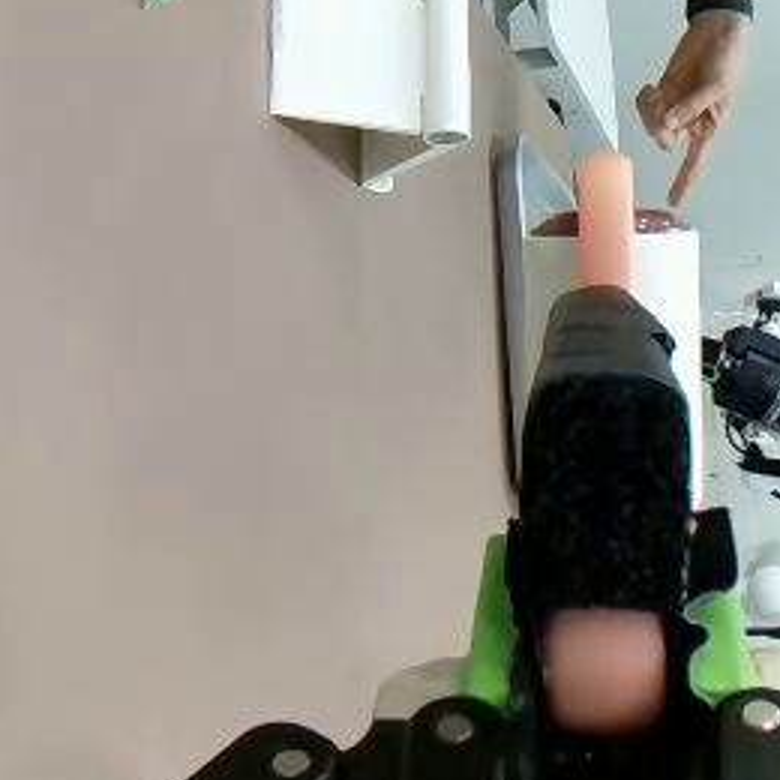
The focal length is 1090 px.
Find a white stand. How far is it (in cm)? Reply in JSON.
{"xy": [364, 31], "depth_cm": 58.5}
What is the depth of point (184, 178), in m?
0.464
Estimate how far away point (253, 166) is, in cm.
53.2
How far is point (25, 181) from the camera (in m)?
0.353
